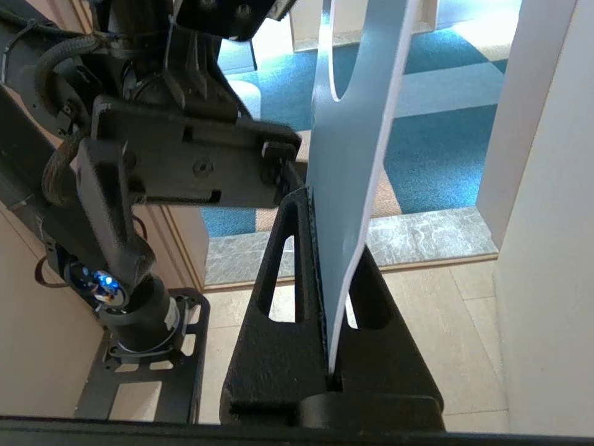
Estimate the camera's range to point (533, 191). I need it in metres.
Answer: 0.903 m
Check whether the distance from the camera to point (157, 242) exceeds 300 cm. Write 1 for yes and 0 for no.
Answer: 0
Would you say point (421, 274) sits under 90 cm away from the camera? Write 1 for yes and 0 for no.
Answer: 0
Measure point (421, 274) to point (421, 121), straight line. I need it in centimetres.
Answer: 93.9 cm
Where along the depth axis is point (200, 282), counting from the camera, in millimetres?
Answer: 1262 mm
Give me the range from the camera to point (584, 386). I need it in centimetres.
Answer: 59.4 cm
